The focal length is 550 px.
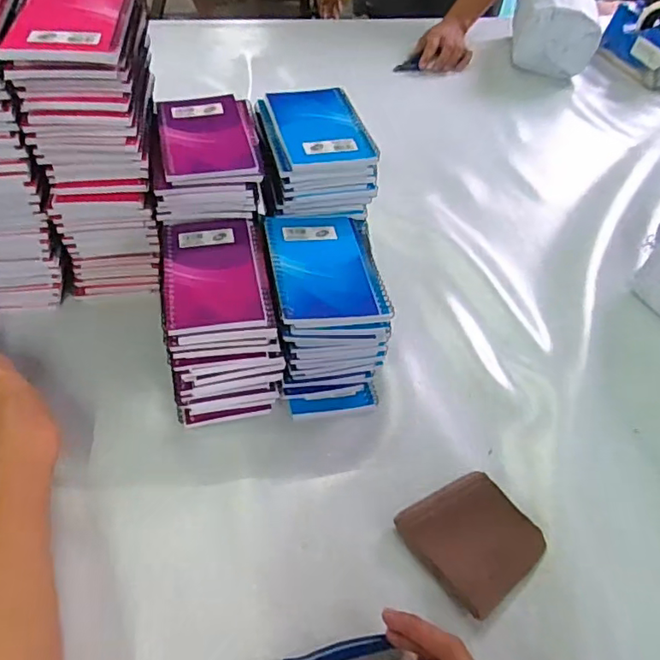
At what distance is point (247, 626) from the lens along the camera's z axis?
1.338ft

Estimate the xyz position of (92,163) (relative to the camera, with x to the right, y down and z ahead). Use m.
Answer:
(-0.212, -0.149, 0.474)

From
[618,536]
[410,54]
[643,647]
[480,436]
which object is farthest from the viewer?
[410,54]

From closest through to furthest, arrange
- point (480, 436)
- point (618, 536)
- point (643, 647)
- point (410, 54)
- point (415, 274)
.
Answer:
1. point (643, 647)
2. point (618, 536)
3. point (480, 436)
4. point (415, 274)
5. point (410, 54)

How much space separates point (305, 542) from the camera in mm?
454

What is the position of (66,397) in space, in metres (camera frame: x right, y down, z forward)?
(-0.257, 0.066, 0.520)

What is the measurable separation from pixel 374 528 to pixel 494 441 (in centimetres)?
14.4

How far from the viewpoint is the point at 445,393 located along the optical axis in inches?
22.44

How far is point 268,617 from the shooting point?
0.413 metres

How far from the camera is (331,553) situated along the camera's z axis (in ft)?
1.474

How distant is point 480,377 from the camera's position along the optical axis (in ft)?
1.875

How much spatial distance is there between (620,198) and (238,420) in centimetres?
65.7

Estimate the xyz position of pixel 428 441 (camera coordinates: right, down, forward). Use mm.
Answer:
(91, 104, 534)

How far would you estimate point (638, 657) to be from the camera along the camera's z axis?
0.425m

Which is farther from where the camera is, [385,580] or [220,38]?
[220,38]

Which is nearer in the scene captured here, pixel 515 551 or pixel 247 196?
pixel 515 551

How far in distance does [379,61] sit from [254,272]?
72.2cm

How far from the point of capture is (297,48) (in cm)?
104.8

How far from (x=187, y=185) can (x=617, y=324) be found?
19.27 inches

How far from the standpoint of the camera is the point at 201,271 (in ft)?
1.594

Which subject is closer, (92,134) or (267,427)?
(92,134)

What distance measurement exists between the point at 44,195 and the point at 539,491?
1.686ft

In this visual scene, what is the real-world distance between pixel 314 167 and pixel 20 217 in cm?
28.5
